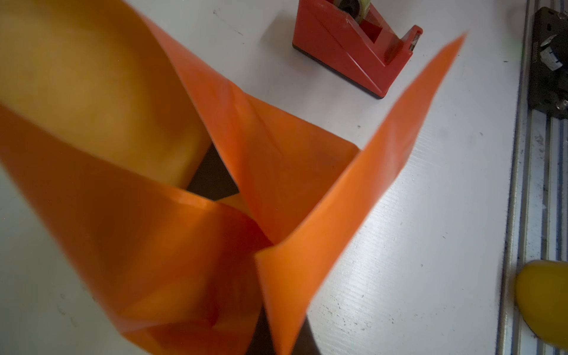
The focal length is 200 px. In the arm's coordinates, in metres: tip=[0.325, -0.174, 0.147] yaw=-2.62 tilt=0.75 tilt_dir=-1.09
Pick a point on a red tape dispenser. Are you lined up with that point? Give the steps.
Red tape dispenser: pixel (347, 46)
Spot straight below the gripper: (275, 261)
Gap right in the picture: about 0.087 m
Gap up in the picture: about 0.240 m
Picture right, in the arm's axes = (cos(yaw), sin(yaw)) = (cos(-2.62), sin(-2.62)) = (-0.867, -0.498)
Picture up, in the arm's axes = (-sin(yaw), cos(yaw)) = (0.498, -0.867)
Move = gap right * picture right + gap up * picture up = 0.087 * (-0.867, -0.498) + 0.240 * (0.498, -0.867) = (0.044, -0.251) m
New position = tip + move = (0.325, -0.174) + (0.044, -0.251) = (0.369, -0.425) m
Distance to move = sqrt(0.044^2 + (-0.251)^2) = 0.255 m
Lined up (within 0.02 m)? 0.255 >= 0.02, so no
